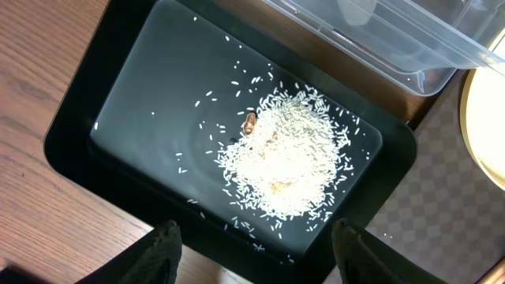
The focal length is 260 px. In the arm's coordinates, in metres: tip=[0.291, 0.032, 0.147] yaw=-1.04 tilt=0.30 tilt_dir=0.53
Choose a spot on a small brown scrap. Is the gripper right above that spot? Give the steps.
Small brown scrap: at (248, 125)
Going straight down, the gripper lands at: (253, 153)
Gap right in the picture ~ -0.005 m
Gap up in the picture ~ 0.027 m
Picture right, in the arm's axes = (cos(yaw), sin(yaw)) = (cos(-1.04), sin(-1.04)) = (0.506, -0.862)
Picture up, in the arm's axes = (-sin(yaw), cos(yaw)) = (0.862, 0.506)
Move = gap right * picture right + gap up * picture up = -0.005 * (0.506, -0.862) + 0.027 * (0.862, 0.506) = (0.021, 0.018) m
Goal = tip + move = (0.291, 0.032) + (0.021, 0.018) = (0.312, 0.050) m
Length of the move = sqrt(0.021**2 + 0.018**2) = 0.028 m
Lined up (within 0.02 m)? 0.028 >= 0.02, so no
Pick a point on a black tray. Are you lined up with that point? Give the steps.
Black tray: at (71, 135)
Going straight down, the gripper lands at: (253, 153)
Gap right in the picture ~ -0.167 m
Gap up in the picture ~ 0.017 m
Picture right, in the arm's axes = (cos(yaw), sin(yaw)) = (cos(-1.04), sin(-1.04)) = (0.506, -0.862)
Picture up, in the arm's axes = (-sin(yaw), cos(yaw)) = (0.862, 0.506)
Move = gap right * picture right + gap up * picture up = -0.167 * (0.506, -0.862) + 0.017 * (0.862, 0.506) = (-0.070, 0.153) m
Goal = tip + move = (0.291, 0.032) + (-0.070, 0.153) = (0.221, 0.185) m
Length of the move = sqrt((-0.070)**2 + 0.153**2) = 0.168 m
Lined up (within 0.02 m)? 0.168 >= 0.02, so no
